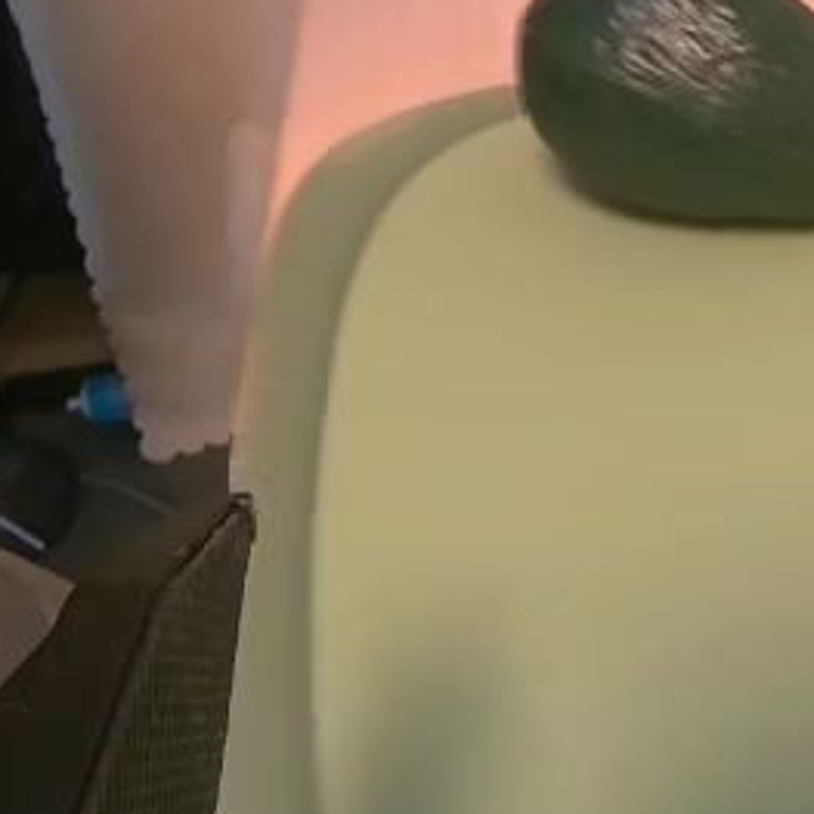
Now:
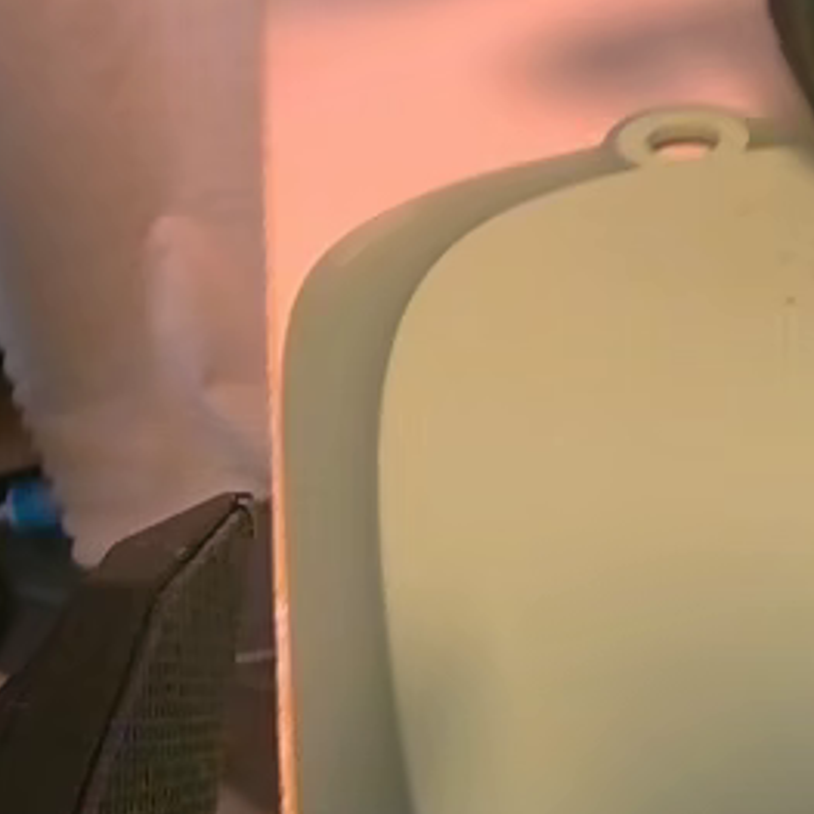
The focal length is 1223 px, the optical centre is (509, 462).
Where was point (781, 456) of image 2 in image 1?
[691, 358]
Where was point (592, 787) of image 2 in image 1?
[462, 620]
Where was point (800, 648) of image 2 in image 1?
[667, 522]
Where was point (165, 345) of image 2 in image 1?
[237, 251]
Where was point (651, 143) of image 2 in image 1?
hidden
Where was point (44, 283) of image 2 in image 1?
[125, 183]
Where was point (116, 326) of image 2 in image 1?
[191, 230]
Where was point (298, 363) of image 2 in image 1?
[281, 250]
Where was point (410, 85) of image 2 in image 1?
[430, 3]
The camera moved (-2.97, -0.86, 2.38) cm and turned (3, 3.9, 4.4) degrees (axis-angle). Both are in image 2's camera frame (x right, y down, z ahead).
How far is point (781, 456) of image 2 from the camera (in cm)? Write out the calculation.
Match in image 1: (691, 358)
Lens distortion: small
With the camera's turn undone = (691, 358) rotated by (-3, -3.9, -4.4) degrees = (600, 412)
Disparity in x = 600 - 781 = -181 px
Pixels from centre = 600 - 509 = 91 px
Depth = (focal length * move right - pixels from centre * move ahead) / disparity = (1223 * (-2.97) - 91 * 2.38) / (-181) = (-3632.31 - 216.58) / (-181) = -3848.89 / (-181) = 21.3 cm
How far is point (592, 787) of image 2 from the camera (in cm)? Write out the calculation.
Match in image 1: (462, 620)
Lens distortion: small
With the camera's turn undone = (462, 620) rotated by (-3, -3.9, -4.4) degrees = (393, 693)
Disparity in x = 393 - 592 = -199 px
Pixels from centre = 393 - 509 = -116 px
Depth = (focal length * move right - pixels from centre * move ahead) / disparity = (1223 * (-2.97) - (-116) * 2.38) / (-199) = (-3632.31 - (-276.08)) / (-199) = -3356.23 / (-199) = 16.9 cm
